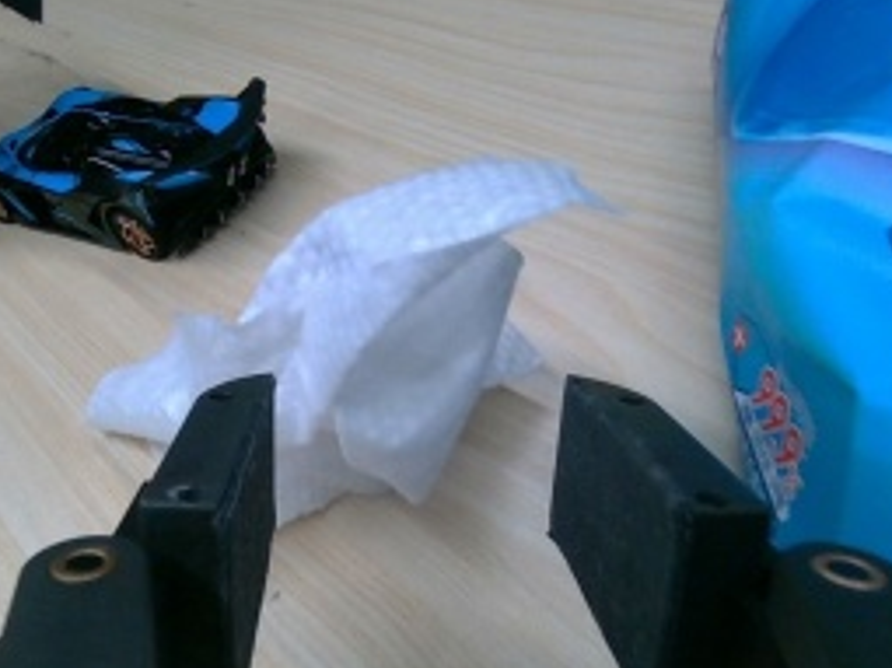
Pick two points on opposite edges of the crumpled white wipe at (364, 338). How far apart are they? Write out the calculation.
Real size ≈ 5.3 cm
Opposite edges: (292, 243), (450, 452)
Size in the image = √((450 − 292)² + (452 − 243)²) = 262 px
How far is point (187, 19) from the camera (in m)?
0.427
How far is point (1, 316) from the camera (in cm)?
27.1
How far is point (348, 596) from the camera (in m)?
0.165
